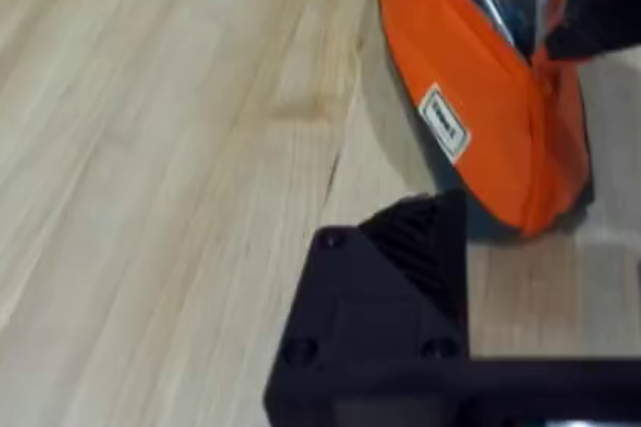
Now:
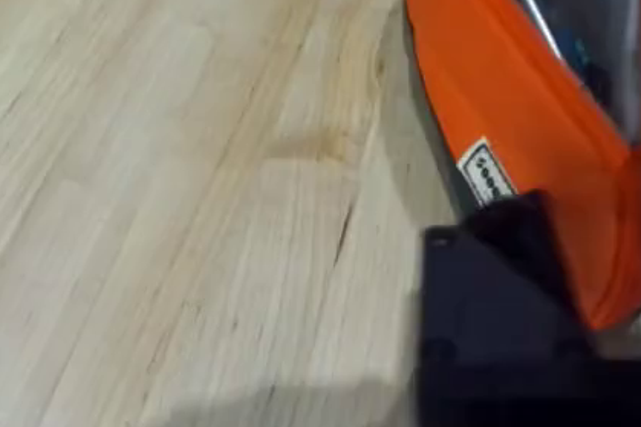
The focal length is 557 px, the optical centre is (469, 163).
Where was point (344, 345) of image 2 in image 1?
hidden
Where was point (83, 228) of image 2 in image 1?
[127, 182]
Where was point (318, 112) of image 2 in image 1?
[310, 83]
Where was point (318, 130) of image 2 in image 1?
[310, 98]
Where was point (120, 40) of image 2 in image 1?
[147, 36]
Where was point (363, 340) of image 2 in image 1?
hidden
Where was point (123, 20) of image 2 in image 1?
[149, 20]
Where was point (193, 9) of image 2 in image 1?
[205, 8]
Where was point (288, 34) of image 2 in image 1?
[283, 22]
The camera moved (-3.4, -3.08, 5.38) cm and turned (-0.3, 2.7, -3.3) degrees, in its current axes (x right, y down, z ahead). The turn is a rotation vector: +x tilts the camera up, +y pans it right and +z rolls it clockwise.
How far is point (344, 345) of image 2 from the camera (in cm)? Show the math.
Match in image 1: hidden, so can't triangulate
Depth by eye: about 23.0 cm
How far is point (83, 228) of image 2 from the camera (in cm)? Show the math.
Match in image 1: (127, 182)
Lens distortion: small
With the camera's turn undone = (127, 182) rotated by (0.3, -2.7, 3.3) degrees = (89, 159)
Disparity in y = 159 - 228 = -69 px
Pixels from centre = 159 - 163 = -4 px
Depth = (focal length * move down - pixels from centre * move ahead) / disparity = (557 * (-3.08) - (-4) * 5.38) / (-69) = (-1715.56 - (-21.52)) / (-69) = -1694.04 / (-69) = 24.6 cm
